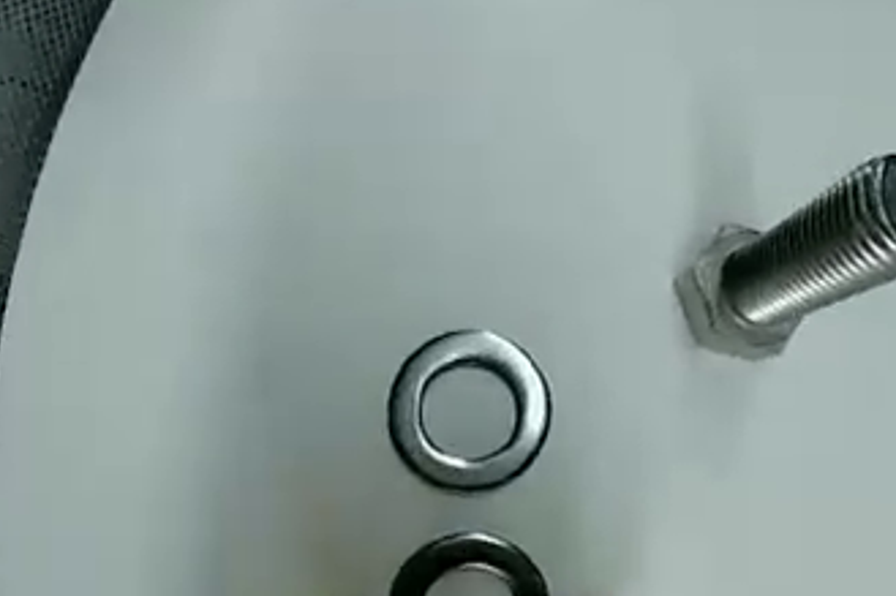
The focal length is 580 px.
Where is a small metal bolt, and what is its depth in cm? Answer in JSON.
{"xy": [870, 232], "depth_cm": 6.8}
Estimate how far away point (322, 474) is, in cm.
12.9
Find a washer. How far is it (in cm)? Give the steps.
Position in the image: (450, 352)
Edge pixels: (469, 330), (469, 491)
Span in pixels = 491 - 330 = 161 px
Physical span: about 3.6 cm
Distance from the camera = focal length * physical span / span in pixels = 580 * 3.6 / 161 = 13.0 cm
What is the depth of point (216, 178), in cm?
14.0
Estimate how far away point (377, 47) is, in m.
0.143
